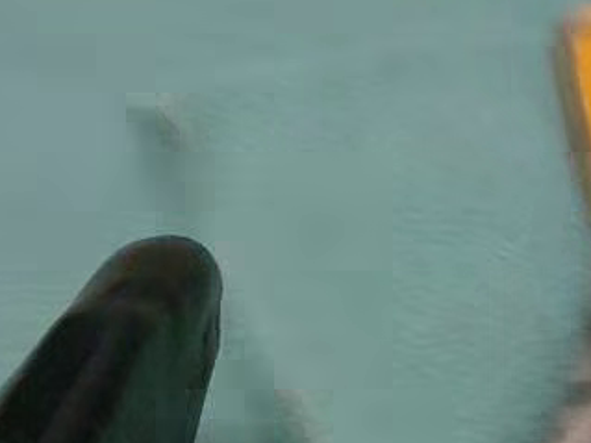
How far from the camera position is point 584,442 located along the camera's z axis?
130 millimetres

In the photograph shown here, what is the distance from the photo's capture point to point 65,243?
0.505 ft

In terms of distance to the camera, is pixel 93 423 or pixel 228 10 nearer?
pixel 93 423

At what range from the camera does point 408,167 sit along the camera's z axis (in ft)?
0.53

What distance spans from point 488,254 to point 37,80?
11.3 centimetres

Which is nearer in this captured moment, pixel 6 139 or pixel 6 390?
pixel 6 390

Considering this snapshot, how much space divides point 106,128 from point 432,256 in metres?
0.08

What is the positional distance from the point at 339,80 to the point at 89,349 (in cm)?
12.3

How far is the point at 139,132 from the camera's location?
0.569 ft

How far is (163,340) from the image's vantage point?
81 millimetres

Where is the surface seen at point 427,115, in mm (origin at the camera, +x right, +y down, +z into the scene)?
(31, -25, 173)

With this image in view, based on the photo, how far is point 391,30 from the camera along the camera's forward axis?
198 mm

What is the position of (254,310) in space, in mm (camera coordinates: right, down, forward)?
(-7, 16, 139)

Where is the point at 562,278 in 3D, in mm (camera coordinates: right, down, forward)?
(52, 11, 142)

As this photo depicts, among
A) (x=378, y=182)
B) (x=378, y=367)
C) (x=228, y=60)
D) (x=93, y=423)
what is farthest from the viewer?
(x=228, y=60)

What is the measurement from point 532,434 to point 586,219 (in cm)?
5.0

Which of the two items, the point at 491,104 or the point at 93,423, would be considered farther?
the point at 491,104

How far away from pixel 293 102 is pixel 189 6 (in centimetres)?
4.8

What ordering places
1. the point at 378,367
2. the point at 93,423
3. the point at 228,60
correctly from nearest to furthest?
the point at 93,423
the point at 378,367
the point at 228,60

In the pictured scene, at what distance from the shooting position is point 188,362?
90mm

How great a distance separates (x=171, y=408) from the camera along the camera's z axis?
0.08 m

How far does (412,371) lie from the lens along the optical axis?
0.424ft

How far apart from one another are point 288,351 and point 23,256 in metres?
0.06
